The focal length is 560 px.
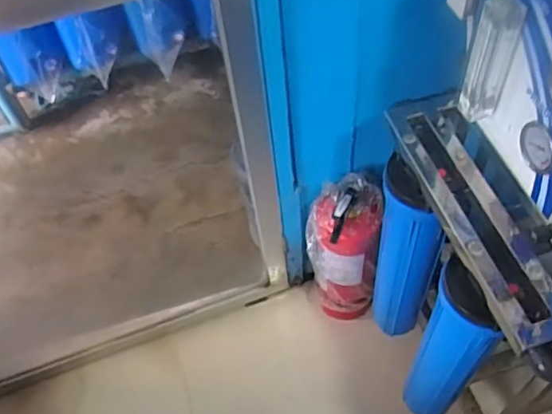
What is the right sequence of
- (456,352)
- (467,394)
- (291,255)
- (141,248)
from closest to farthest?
(456,352), (467,394), (291,255), (141,248)

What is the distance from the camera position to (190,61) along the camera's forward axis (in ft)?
6.48

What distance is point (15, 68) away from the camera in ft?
5.50

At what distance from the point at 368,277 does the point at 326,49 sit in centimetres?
53.3

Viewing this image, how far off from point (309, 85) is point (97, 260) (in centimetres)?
91.0

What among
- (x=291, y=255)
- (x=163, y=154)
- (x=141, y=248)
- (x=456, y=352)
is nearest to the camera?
(x=456, y=352)

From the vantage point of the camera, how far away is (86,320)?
1.48m

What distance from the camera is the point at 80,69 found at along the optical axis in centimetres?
172.8

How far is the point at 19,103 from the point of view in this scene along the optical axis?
72.35 inches

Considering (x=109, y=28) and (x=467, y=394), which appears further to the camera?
(x=109, y=28)

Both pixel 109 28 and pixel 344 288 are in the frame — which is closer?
pixel 344 288

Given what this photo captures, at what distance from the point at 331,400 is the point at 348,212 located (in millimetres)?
483

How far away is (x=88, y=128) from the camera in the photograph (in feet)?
6.12

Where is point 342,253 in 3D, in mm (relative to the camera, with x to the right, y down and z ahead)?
(137, 95, 1152)

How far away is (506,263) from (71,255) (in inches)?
49.75

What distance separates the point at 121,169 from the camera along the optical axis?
5.881 feet

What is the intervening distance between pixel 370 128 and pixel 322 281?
1.303 ft

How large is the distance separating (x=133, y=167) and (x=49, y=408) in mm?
757

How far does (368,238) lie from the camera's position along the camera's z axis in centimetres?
113.1

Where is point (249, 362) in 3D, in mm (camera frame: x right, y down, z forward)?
(-64, 378, 1371)

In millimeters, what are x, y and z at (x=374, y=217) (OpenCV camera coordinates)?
(196, 21, 1111)

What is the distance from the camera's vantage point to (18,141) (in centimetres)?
186.5

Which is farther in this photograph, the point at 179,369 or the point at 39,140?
the point at 39,140
